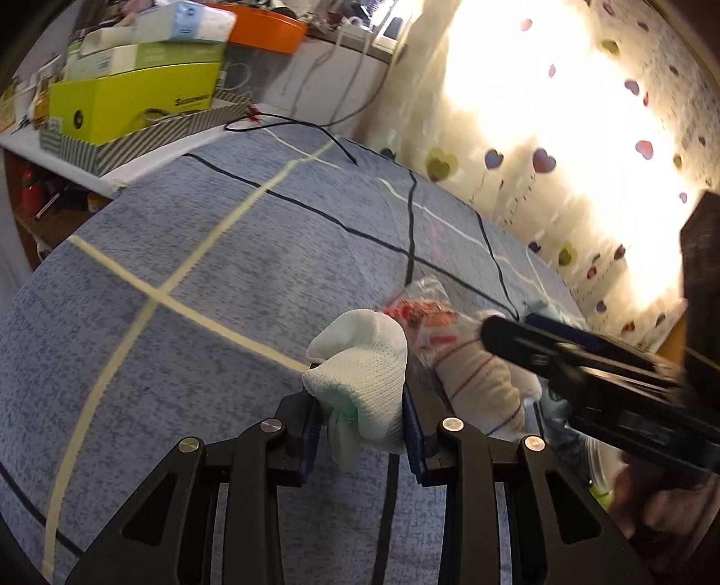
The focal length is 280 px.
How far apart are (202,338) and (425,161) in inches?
21.06

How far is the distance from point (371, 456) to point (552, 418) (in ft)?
0.650

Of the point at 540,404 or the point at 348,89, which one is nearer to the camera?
the point at 540,404

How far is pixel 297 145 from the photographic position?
351 mm

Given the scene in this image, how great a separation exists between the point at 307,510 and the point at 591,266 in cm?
93.8

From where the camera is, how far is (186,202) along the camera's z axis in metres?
0.189

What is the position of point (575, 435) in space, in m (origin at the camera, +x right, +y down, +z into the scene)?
(0.214, 0.131, 0.185)

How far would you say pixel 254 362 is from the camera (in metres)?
0.141

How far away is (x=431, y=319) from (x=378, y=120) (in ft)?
1.477

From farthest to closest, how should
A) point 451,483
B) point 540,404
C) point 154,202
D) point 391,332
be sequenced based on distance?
point 540,404
point 154,202
point 391,332
point 451,483

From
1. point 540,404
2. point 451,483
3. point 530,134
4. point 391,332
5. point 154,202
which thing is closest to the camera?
point 451,483

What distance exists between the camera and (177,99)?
25.9 centimetres

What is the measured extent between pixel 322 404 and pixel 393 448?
0.033 metres

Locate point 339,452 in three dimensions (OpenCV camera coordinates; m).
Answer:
(-0.007, 0.059, 0.097)

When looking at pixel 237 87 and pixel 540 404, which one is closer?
pixel 540 404

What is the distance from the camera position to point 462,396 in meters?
0.159

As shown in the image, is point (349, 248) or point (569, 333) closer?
point (569, 333)

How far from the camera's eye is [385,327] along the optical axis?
0.111m

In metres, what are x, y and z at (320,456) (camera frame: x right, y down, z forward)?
(-0.019, 0.078, 0.124)

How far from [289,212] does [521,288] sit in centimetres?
36.4

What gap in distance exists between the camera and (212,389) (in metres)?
0.121

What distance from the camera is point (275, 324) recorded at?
162 millimetres

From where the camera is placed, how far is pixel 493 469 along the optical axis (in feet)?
0.206
